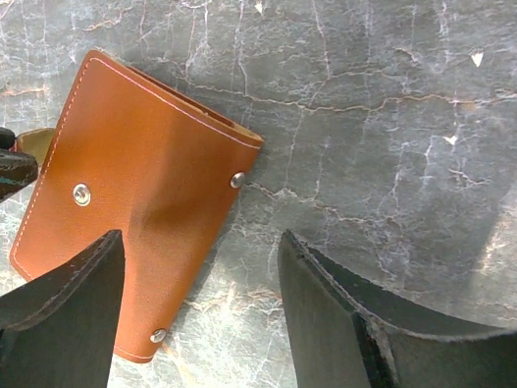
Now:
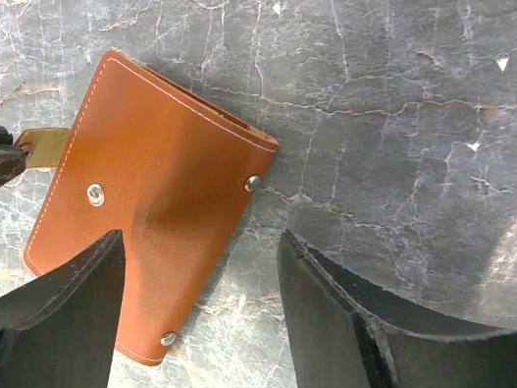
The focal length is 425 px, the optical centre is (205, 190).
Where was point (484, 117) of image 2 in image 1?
[461, 111]
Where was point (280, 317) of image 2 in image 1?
[267, 312]
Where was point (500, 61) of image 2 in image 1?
[475, 57]
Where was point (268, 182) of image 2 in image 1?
[253, 178]
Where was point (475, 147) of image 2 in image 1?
[453, 141]
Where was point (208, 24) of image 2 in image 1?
[191, 22]
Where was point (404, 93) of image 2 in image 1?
[384, 89]
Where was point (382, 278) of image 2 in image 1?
[366, 270]
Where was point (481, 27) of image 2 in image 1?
[456, 23]
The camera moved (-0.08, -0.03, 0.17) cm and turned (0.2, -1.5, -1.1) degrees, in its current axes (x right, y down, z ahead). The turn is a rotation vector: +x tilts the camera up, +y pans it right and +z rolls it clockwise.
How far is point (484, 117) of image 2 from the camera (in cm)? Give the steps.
Same point in image 1: (461, 111)
Lens distortion: small
Without the rotation = (461, 111) rotated by (-0.2, 1.5, 1.1) degrees = (478, 116)
Disparity in x = 478 - 484 = -6 px, too small to triangulate
Depth ≈ 12.1 cm
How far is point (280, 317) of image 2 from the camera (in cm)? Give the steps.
Same point in image 1: (267, 312)
Lens distortion: small
Without the rotation = (267, 312) rotated by (-0.2, 1.5, 1.1) degrees = (276, 315)
Disparity in x = 276 - 280 = -4 px, too small to triangulate
Depth ≈ 15.7 cm
